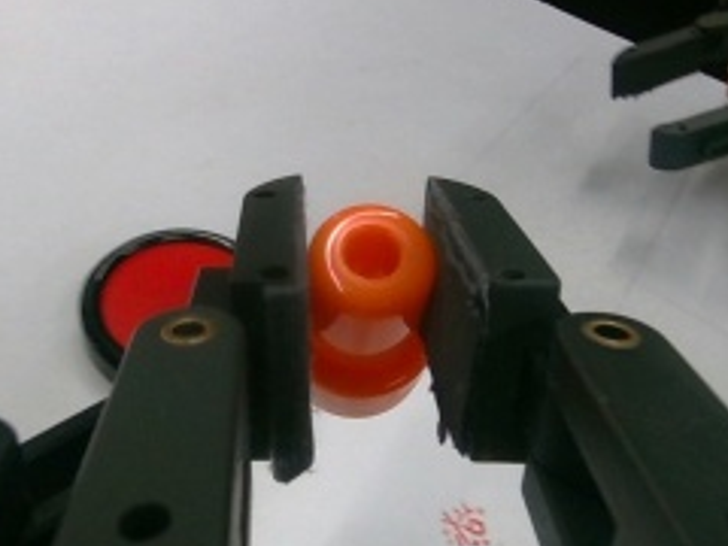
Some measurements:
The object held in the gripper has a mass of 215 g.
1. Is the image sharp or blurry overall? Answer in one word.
Blurry
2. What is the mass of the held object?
215 g
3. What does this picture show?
A dark gripper holds a shiny orange object above a pale surface, with a round red pad in a black rim behind it and another set of gripper fingers at the upper right.
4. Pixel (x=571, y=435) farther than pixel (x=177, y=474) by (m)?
0.022
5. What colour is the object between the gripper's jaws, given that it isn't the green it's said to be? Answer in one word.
Orange
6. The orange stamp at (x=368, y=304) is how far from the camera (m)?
0.101
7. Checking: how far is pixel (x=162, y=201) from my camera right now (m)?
0.265
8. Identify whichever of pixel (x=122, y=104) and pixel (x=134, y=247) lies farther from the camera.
pixel (x=122, y=104)
